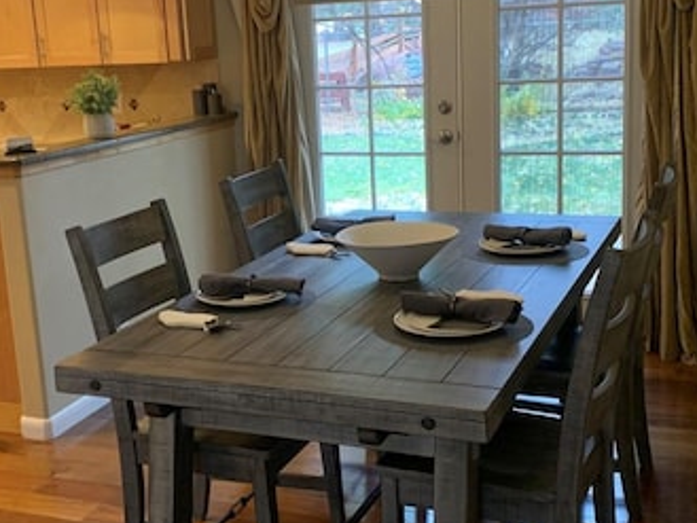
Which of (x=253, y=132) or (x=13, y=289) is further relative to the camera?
(x=253, y=132)

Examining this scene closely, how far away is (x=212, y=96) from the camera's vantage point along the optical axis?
5.12m

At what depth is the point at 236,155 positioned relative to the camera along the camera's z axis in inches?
206

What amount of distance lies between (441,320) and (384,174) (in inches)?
106

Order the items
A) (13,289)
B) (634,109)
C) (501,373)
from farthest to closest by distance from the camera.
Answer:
(634,109)
(13,289)
(501,373)

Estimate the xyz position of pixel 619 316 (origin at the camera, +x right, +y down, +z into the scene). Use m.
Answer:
(0.61, 0.12, 2.32)

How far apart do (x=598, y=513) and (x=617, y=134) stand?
241 centimetres

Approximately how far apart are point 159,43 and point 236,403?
3187 mm

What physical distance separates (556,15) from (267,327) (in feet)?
8.66

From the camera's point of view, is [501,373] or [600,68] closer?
[501,373]

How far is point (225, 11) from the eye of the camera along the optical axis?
5105 millimetres

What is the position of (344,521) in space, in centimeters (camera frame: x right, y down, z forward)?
(-1, 78, 303)

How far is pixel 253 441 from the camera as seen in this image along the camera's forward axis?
2581 mm

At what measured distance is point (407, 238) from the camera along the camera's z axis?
2.89 meters

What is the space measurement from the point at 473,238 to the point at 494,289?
2.01 ft

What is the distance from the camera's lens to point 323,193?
16.9 ft

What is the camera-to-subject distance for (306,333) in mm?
2415

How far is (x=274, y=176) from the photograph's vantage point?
3602 millimetres

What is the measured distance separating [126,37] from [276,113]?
85 cm

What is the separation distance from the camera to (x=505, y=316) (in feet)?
7.60

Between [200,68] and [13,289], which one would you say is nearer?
[13,289]

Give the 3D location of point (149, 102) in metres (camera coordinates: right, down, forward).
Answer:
(-1.08, -0.86, 5.39)

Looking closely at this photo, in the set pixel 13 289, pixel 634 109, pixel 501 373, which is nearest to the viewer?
pixel 501 373
